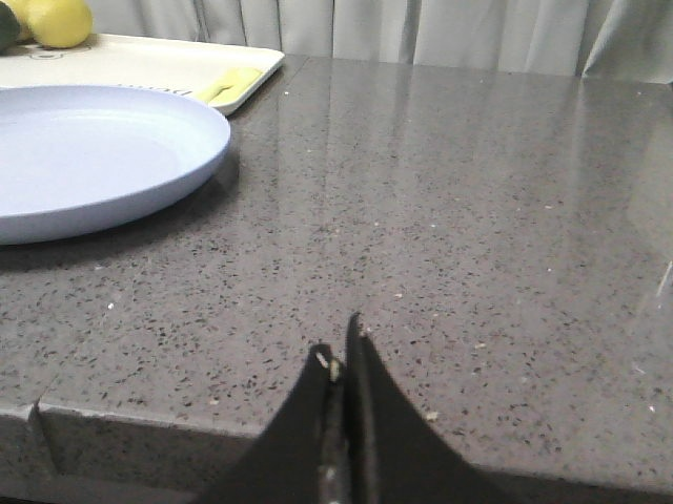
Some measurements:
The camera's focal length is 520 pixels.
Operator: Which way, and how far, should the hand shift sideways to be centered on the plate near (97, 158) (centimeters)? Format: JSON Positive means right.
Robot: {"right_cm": -17.0}
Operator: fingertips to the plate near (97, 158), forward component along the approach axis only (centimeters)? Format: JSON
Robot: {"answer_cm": 26.4}
